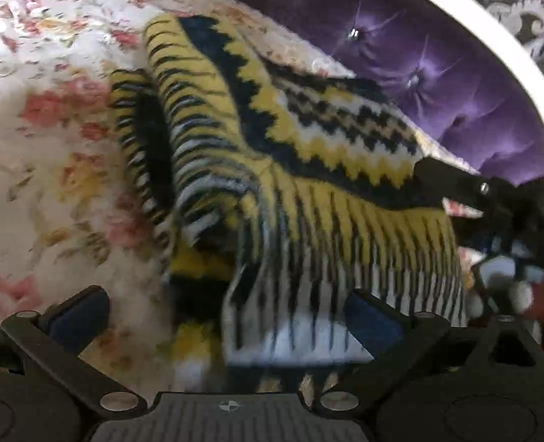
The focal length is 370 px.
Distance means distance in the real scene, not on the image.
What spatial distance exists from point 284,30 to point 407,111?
0.184 m

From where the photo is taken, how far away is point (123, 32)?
0.222 m

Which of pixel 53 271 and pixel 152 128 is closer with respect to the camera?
pixel 53 271

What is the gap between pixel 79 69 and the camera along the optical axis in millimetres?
182

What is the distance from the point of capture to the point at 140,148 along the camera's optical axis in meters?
0.163

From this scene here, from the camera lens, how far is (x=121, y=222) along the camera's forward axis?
15.3cm

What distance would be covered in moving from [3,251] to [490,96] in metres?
0.532

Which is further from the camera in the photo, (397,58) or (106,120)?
(397,58)

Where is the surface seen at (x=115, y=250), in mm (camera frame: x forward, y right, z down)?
(146, -65, 13)

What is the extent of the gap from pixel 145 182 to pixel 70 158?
0.128ft

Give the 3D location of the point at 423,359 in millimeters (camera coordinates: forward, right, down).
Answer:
(81, 37, 33)

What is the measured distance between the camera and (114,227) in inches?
5.92

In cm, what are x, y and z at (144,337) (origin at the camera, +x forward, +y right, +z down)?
(13.5, -4.9, 4.6)

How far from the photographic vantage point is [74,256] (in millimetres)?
133

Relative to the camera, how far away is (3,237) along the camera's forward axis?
0.385 feet

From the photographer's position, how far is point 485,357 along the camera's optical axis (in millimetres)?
75

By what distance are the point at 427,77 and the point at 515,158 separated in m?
0.216

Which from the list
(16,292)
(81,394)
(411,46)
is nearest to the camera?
(81,394)

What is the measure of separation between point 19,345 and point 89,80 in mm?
163

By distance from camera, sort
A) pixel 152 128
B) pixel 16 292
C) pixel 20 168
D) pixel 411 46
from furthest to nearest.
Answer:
pixel 411 46 → pixel 152 128 → pixel 20 168 → pixel 16 292

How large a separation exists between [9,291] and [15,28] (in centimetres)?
16.7

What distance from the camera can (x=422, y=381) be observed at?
0.069 m

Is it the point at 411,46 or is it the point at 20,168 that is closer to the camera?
the point at 20,168
